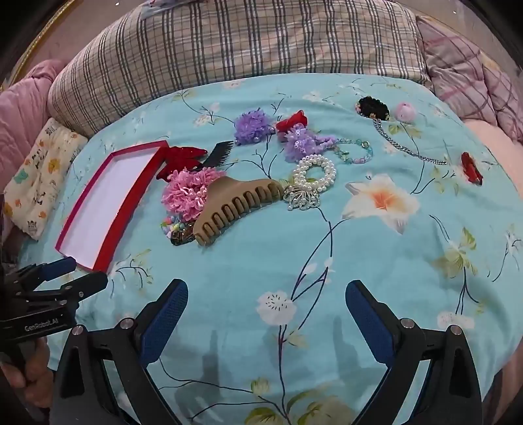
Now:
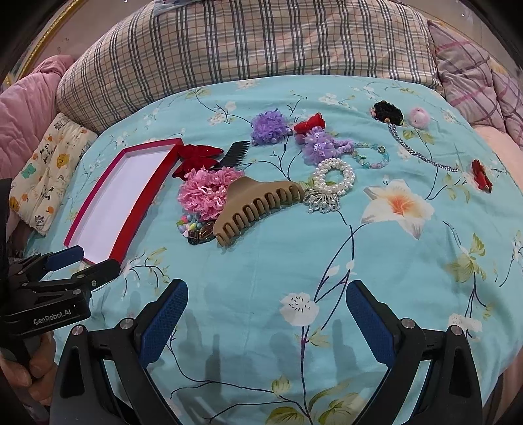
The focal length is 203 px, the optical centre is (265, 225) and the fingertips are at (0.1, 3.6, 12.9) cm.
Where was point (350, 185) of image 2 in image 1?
[331, 181]
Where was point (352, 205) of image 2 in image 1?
[333, 201]
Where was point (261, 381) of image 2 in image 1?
[240, 381]
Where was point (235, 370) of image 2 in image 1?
[215, 369]
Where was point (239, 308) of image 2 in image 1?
[217, 307]
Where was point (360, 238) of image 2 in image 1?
[339, 234]
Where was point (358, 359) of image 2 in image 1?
[338, 360]
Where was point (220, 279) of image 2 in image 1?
[200, 278]
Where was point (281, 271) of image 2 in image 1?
[260, 270]
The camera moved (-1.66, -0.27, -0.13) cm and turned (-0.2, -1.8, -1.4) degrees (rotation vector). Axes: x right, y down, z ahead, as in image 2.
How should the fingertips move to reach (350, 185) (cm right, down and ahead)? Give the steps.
Same point in image 1: (331, 181)
Lens distortion: too large to triangulate
Estimated depth ~ 23.3 cm
Right of the camera ~ 10.6 cm
Down from the camera ~ -4.9 cm
Offset = (right, down, depth) - fingertips = (10.6, -4.9, 23.3) - (0.1, 3.6, 12.9) = (10.5, -8.5, 10.4) cm
Would closing now pinch that exact spot? no
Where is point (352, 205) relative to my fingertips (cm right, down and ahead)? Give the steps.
Same point in image 1: (333, 201)
Lens distortion: too large to triangulate
Estimated depth ~ 22.0 cm
Right of the camera ~ 10.2 cm
Down from the camera ~ -2.3 cm
Offset = (right, down, depth) - fingertips = (10.2, -2.3, 22.0) - (0.1, 3.6, 12.9) = (10.1, -5.9, 9.1) cm
Would closing now pinch that exact spot? no
